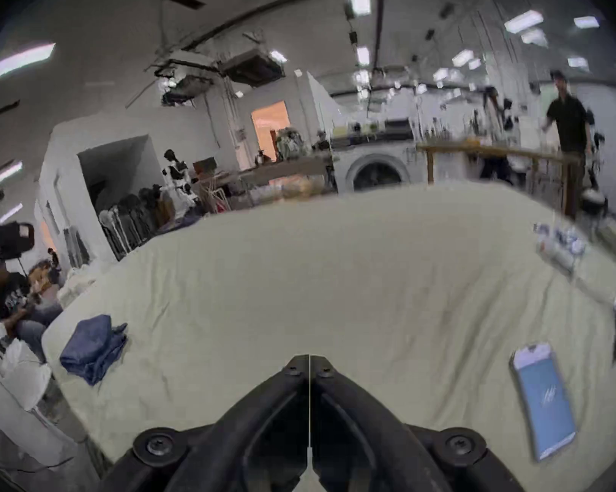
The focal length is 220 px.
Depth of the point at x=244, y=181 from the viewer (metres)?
~1.780 metres
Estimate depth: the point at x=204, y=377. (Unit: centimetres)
~26.5 centimetres
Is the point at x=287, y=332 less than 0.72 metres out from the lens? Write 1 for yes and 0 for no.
1
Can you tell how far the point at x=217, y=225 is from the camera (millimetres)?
~1006 millimetres
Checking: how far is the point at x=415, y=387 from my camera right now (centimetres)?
~20.0 centimetres
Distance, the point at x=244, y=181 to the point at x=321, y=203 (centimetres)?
~109.2 centimetres
